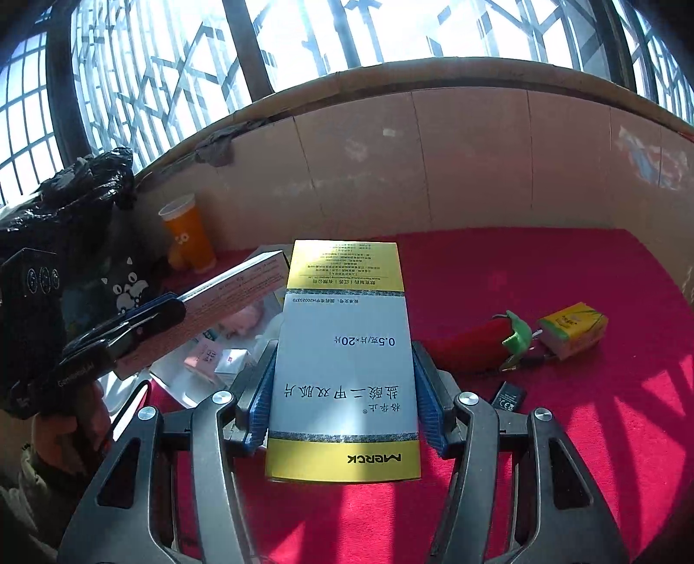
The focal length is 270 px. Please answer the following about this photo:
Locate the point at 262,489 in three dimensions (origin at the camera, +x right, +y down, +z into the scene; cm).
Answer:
(-7.5, 18.9, 18.3)

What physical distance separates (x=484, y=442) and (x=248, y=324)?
33.3cm

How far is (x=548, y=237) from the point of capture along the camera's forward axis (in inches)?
14.08

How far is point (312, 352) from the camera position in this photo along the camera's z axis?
0.101 meters

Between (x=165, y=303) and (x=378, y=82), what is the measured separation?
1.440 ft

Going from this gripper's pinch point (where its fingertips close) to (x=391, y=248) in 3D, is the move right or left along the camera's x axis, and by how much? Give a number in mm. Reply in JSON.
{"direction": "right", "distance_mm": 24}

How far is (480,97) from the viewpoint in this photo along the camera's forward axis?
0.297 meters

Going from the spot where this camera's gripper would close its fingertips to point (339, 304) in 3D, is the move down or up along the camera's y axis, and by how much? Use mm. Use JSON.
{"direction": "up", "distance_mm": 27}

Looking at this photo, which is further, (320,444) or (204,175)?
(204,175)

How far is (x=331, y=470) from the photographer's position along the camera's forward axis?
0.244ft

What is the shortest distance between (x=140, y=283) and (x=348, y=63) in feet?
2.227

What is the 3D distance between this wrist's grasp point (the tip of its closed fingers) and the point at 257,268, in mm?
116

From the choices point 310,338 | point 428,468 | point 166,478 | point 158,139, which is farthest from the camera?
point 158,139

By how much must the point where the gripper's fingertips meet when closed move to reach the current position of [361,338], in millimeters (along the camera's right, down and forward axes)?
(6, -14, -23)

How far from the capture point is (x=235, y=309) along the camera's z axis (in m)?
0.201

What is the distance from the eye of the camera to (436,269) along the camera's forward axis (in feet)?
1.222

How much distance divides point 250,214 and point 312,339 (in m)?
0.485

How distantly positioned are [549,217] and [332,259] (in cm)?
47.0

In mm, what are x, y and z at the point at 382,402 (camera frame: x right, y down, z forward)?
(14, 44, 90)

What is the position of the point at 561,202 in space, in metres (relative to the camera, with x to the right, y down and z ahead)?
(0.398, -0.147, 0.351)

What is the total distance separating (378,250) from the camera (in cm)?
13.7

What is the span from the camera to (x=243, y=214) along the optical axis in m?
0.525

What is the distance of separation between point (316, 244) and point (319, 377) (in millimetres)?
70

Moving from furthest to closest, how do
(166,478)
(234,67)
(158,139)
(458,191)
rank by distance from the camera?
1. (158,139)
2. (234,67)
3. (458,191)
4. (166,478)

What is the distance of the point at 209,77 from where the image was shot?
49.5 cm

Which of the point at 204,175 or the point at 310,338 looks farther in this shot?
the point at 204,175

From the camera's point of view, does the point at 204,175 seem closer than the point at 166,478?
No
